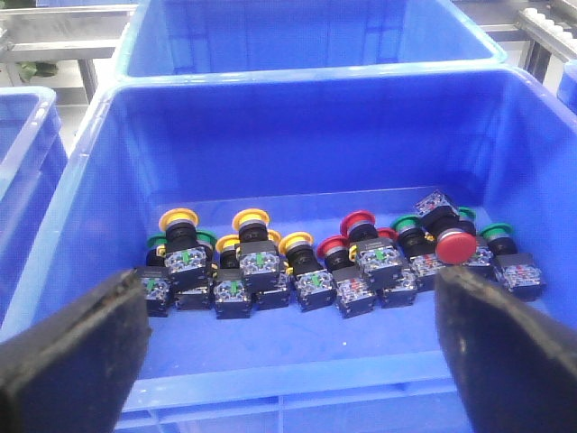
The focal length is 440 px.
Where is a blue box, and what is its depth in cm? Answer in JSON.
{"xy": [175, 36], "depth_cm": 71.5}
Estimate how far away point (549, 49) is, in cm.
99.4
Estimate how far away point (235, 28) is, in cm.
72.6
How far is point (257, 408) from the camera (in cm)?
22.8
